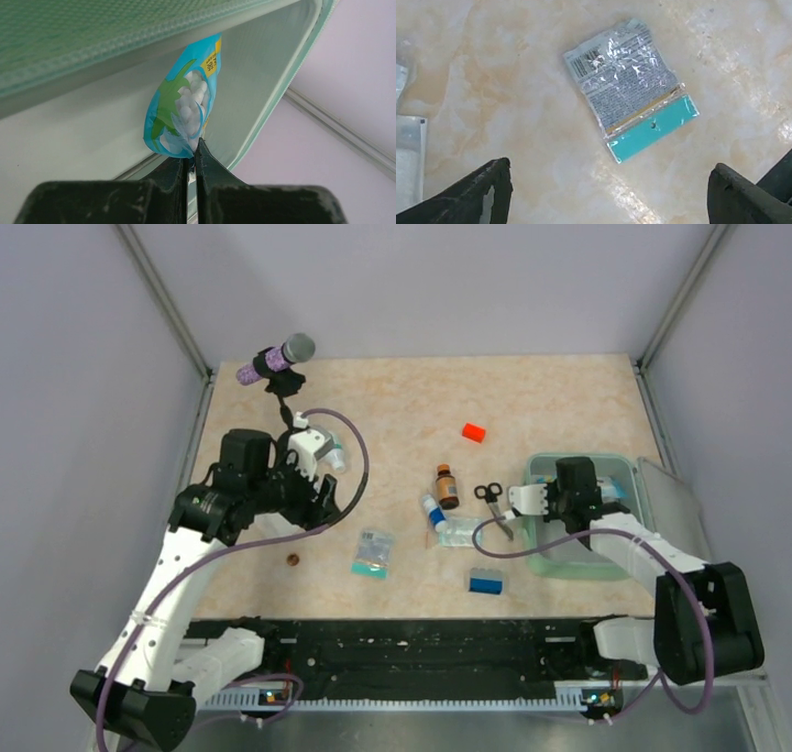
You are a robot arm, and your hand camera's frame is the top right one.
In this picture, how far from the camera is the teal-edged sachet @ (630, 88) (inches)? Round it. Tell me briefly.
14 inches, roughly.
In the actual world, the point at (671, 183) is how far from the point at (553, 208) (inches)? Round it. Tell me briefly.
Straight line: 4 inches.
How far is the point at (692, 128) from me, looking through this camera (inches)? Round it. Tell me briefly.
About 15 inches.
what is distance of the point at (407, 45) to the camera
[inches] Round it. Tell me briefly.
14 inches or so.
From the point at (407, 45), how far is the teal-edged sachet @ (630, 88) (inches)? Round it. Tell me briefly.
Close to 7 inches.
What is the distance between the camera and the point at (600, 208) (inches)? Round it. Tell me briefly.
Close to 14 inches.
